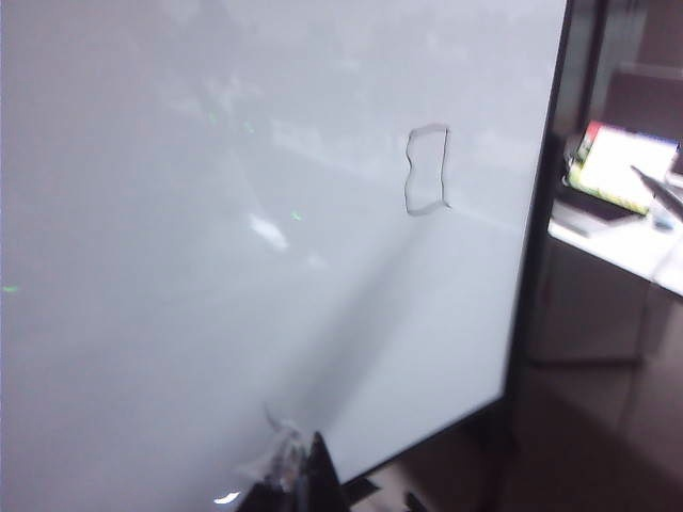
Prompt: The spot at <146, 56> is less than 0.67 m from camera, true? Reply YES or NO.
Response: YES

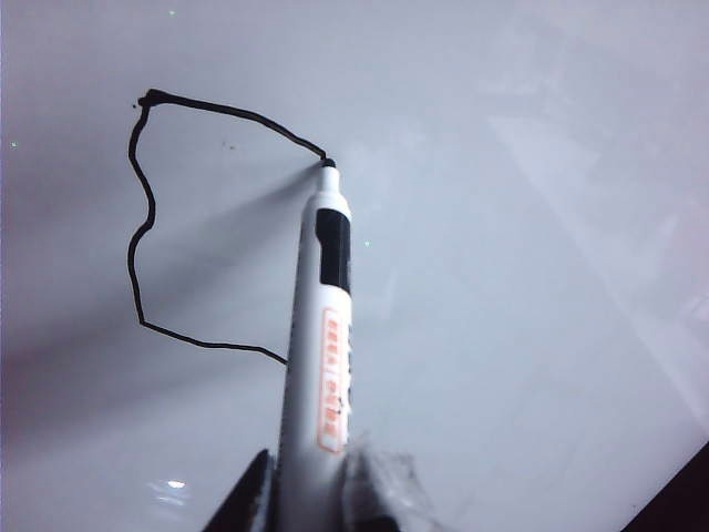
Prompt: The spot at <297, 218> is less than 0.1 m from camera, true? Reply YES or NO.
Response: NO

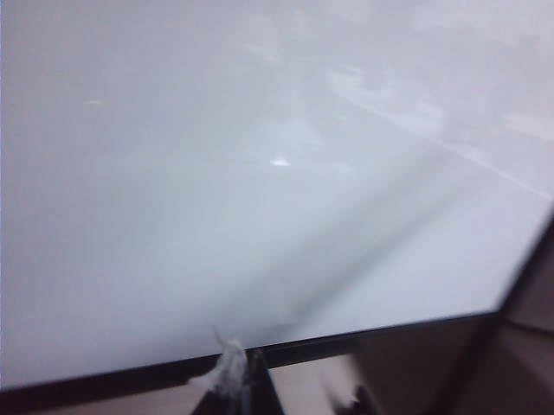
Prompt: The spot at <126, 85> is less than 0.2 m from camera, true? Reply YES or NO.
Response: NO

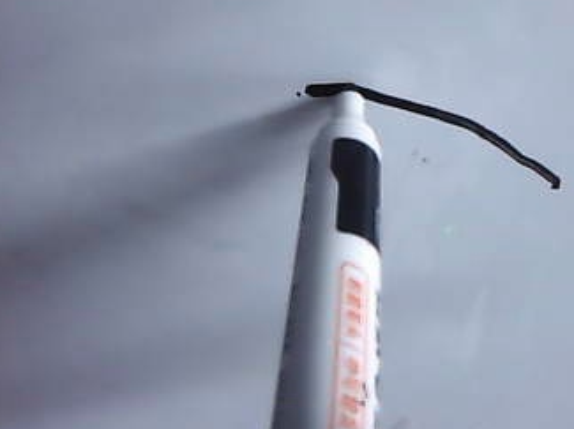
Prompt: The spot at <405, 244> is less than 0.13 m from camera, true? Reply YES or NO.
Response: NO

